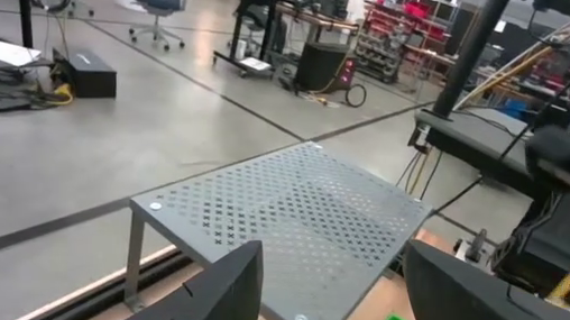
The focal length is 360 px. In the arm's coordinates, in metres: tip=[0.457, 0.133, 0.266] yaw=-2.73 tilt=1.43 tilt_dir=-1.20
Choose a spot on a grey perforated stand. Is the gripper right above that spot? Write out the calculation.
Grey perforated stand: pixel (294, 199)
Going straight down, the gripper lands: below the picture
Error right in the picture ~ 0.016 m
Error up in the picture ~ 0.265 m
Picture right, in the arm's axes = (cos(yaw), sin(yaw)) = (cos(-2.73), sin(-2.73)) = (-0.916, -0.400)
Picture up, in the arm's axes = (-sin(yaw), cos(yaw)) = (0.400, -0.916)
Move = error right * picture right + error up * picture up = 0.016 * (-0.916, -0.400) + 0.265 * (0.400, -0.916) = (0.091, -0.249) m
Target = tip + move = (0.457, 0.133) + (0.091, -0.249) = (0.548, -0.116) m
Distance to move = sqrt(0.091**2 + (-0.249)**2) = 0.265 m
Lined up (within 0.02 m)? 0.265 >= 0.02, so no
